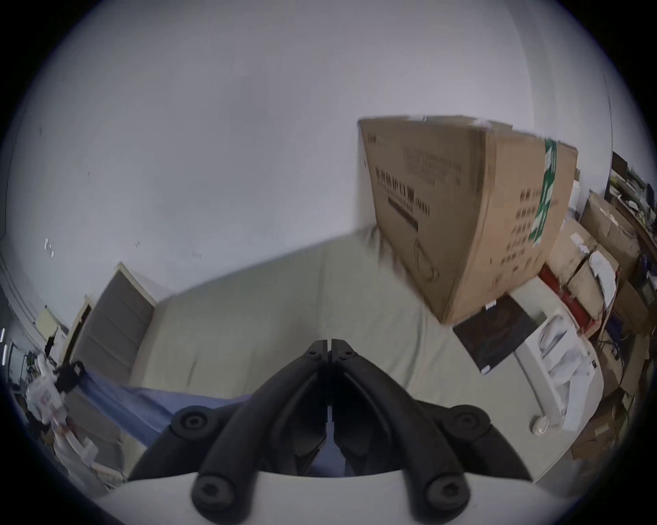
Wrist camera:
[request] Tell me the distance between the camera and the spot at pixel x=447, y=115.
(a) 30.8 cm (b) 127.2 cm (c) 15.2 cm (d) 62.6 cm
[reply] (d) 62.6 cm
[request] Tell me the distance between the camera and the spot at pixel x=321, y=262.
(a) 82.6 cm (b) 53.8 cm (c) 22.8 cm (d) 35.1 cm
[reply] (a) 82.6 cm
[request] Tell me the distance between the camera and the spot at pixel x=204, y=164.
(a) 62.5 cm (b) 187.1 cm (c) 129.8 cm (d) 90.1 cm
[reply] (a) 62.5 cm
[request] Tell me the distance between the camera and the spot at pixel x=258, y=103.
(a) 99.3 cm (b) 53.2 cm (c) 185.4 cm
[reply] (b) 53.2 cm
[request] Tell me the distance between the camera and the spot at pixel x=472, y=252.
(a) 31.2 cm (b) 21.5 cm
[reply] (a) 31.2 cm
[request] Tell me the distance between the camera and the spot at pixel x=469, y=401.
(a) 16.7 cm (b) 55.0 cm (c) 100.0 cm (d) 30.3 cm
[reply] (d) 30.3 cm
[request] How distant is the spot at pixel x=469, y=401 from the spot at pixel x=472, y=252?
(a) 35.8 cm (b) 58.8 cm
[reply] (a) 35.8 cm
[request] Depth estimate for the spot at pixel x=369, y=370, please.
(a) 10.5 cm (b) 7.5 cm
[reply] (b) 7.5 cm
